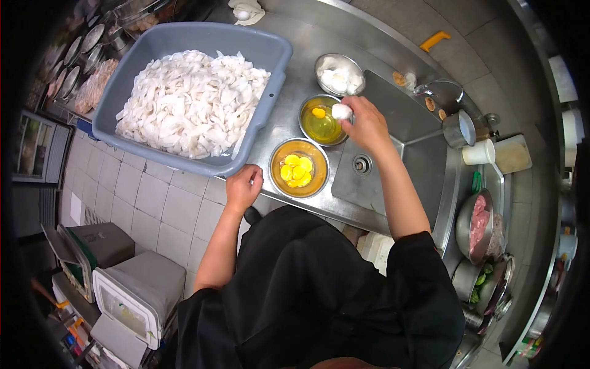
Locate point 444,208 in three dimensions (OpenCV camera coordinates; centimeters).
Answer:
(64.6, 10.0, 67.7)

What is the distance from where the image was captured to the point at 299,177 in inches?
20.09

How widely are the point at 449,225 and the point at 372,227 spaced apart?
0.486m

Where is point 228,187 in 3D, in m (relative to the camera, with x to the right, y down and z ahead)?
(-0.176, 0.002, 0.430)

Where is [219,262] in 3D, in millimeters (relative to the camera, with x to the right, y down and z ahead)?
(-182, 167, 366)

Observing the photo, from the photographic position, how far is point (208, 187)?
1.300 meters

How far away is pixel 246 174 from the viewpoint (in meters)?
0.418

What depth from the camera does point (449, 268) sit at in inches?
26.73

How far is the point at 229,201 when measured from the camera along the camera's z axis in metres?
0.435

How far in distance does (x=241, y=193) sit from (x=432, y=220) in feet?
2.529

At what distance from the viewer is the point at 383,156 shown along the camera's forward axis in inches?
12.74

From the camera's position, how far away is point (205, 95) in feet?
1.233

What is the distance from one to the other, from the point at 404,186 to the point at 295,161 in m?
0.292

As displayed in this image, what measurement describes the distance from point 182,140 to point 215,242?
261mm

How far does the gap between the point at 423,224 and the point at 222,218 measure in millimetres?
460

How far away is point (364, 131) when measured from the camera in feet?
1.087

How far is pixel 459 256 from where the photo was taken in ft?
2.252

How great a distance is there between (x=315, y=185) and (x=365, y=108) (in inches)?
9.82
